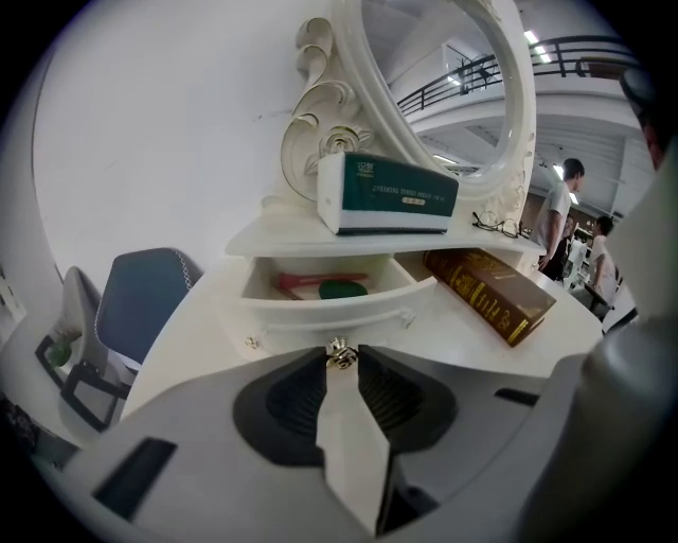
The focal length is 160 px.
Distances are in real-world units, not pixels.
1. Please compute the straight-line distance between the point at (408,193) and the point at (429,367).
About 15.7 cm.
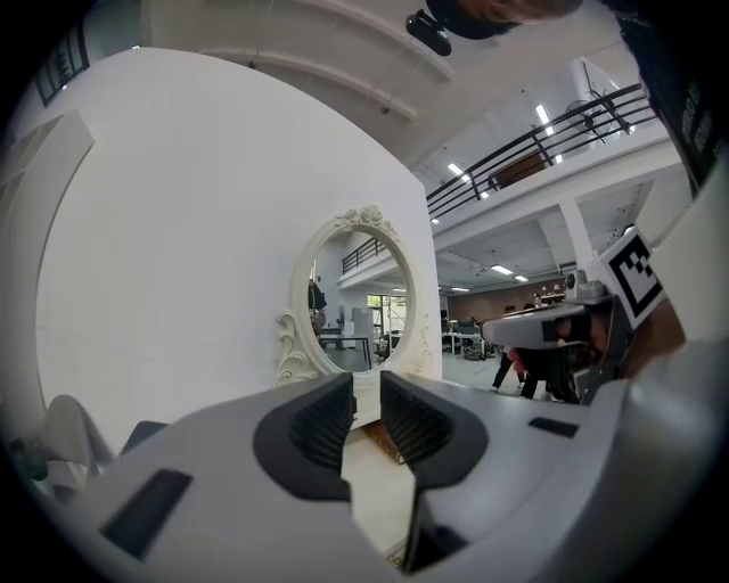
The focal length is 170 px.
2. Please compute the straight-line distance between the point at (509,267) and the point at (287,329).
About 602.9 cm.
